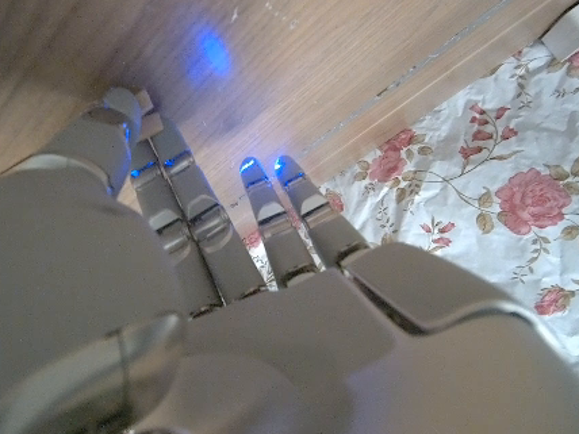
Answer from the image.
Query: Taking 0.84 meters as the threshold, is the spot at (516,227) beyond it from the camera? Answer yes or no.
Result: no
Query: Taking 0.4 meters as the threshold, is the spot at (344,108) beyond it from the camera? Answer yes or no.
Result: no
Query: Taking 0.29 meters as the threshold, is the spot at (344,23) beyond it from the camera? Answer yes or no.
Result: no
Query: Taking 1 meter as the threshold, is the spot at (486,121) beyond it from the camera? Answer yes or no.
Result: no
